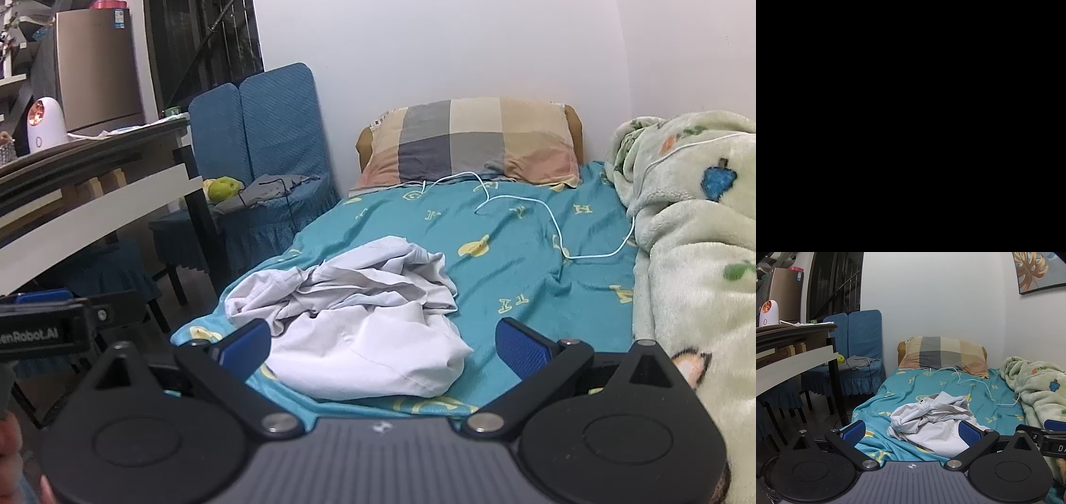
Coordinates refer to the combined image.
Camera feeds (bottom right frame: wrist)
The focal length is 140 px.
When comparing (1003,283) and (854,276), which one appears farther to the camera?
(854,276)

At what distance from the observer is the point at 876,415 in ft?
1.68

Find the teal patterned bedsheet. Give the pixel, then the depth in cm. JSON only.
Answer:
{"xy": [907, 385], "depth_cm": 77.9}

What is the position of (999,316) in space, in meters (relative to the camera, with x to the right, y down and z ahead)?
(0.909, -0.740, 1.194)

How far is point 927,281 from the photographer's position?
116.4 cm

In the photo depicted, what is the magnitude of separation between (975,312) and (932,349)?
648 mm

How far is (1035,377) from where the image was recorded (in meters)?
0.46

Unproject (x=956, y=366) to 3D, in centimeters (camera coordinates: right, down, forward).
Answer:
(33.0, -15.8, 107.3)

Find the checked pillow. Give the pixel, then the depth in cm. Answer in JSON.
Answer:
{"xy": [944, 354], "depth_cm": 112.7}

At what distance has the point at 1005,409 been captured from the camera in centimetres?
57.5

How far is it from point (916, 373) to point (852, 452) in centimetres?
91.7

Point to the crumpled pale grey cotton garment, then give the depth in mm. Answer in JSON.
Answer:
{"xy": [930, 422], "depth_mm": 390}

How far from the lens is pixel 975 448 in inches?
2.85

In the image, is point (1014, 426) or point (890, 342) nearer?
point (1014, 426)

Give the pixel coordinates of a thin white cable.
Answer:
(972, 380)

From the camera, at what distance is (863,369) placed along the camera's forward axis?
42.51 inches

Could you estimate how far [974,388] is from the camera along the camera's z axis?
78.8cm

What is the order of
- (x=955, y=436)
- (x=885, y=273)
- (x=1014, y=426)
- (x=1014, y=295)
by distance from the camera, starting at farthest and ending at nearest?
(x=885, y=273) → (x=1014, y=295) → (x=1014, y=426) → (x=955, y=436)

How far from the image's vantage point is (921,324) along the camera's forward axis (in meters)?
1.33

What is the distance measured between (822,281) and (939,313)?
165.5cm

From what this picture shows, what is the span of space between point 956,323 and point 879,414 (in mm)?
1190
